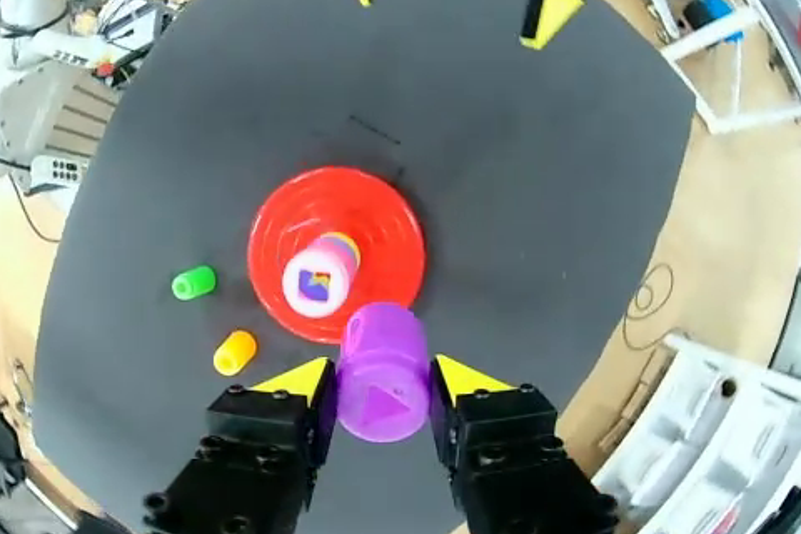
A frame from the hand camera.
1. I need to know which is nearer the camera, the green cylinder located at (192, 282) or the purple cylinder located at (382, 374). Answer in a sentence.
Checking the green cylinder located at (192, 282) against the purple cylinder located at (382, 374), the one with less depth is the purple cylinder.
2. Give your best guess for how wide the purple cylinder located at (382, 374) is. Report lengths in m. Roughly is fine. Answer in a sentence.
The physical width of the purple cylinder located at (382, 374) comes out to 0.03 m.
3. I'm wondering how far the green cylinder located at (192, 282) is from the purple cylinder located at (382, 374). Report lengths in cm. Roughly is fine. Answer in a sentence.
The green cylinder located at (192, 282) lies at a distance from the purple cylinder located at (382, 374) of about 26 cm.
